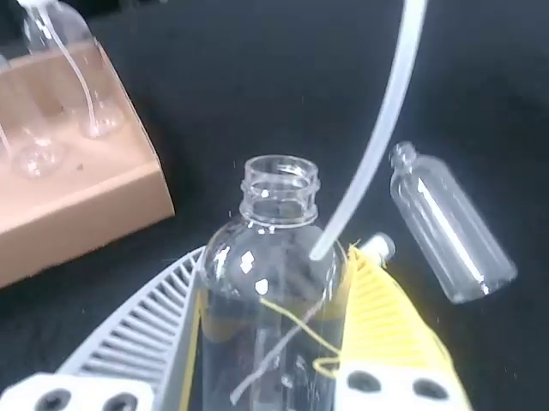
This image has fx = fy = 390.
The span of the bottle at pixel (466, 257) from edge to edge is 0.042 metres.
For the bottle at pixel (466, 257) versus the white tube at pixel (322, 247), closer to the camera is the white tube.
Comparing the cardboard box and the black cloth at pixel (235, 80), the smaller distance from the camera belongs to the cardboard box.
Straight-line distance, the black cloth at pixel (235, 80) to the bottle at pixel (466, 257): 0.278 metres.
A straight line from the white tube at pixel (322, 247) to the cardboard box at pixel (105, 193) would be 0.180 metres long.
